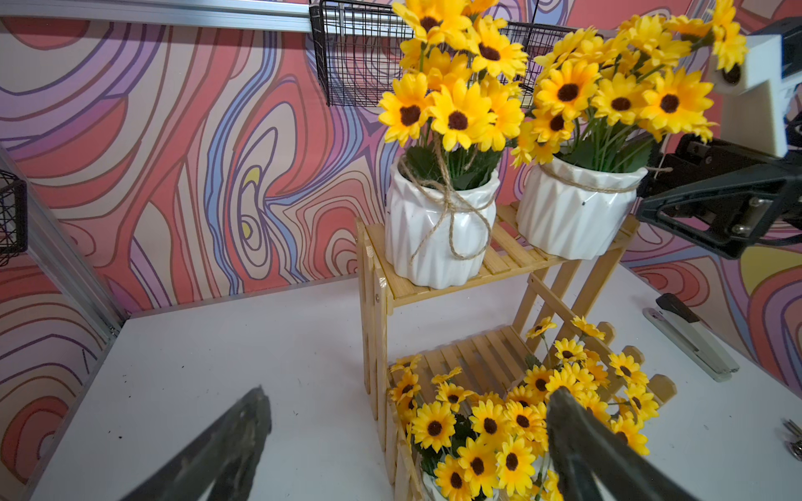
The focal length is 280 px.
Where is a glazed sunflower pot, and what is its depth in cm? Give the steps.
Position in the image: (569, 218)
Edges: (563, 257), (588, 170)
Size in the image = sqrt((588 - 563)^2 + (257 - 170)^2) = 91 px
True size ≈ 7.9 cm
Depth = focal length * true size / size in the image = 280 * 7.9 / 91 = 24.3 cm
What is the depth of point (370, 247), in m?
0.259
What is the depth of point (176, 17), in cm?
34.8
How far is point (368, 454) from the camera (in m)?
0.381
